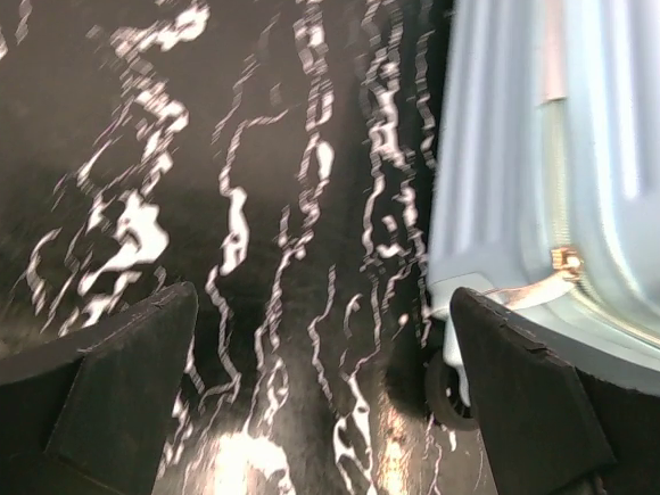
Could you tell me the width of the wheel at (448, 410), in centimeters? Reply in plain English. The wheel at (448, 410) has a width of 2.1 cm.
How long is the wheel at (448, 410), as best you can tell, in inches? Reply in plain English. The estimate for the length of the wheel at (448, 410) is 1.9 in.
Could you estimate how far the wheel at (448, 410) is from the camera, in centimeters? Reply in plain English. Looking through the camera, the wheel at (448, 410) is about 28.1 cm away.
